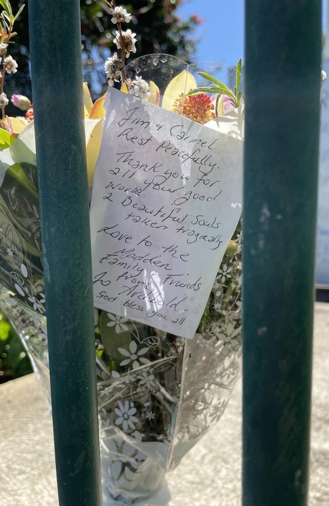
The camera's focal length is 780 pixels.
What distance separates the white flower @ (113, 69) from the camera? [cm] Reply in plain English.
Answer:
I'd estimate 56.2 cm.
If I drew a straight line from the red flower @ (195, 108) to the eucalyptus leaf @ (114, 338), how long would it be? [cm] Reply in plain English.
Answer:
Around 18.2 cm.
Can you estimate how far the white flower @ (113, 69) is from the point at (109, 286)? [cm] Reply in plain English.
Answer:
They're about 15.7 cm apart.
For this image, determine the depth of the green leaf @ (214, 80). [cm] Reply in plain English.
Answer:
57.8 cm, roughly.
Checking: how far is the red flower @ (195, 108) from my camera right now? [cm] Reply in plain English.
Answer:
It's 57.4 cm away.
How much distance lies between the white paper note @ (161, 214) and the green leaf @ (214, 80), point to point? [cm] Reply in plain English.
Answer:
11.1 cm or so.
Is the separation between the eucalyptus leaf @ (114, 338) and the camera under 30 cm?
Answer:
no
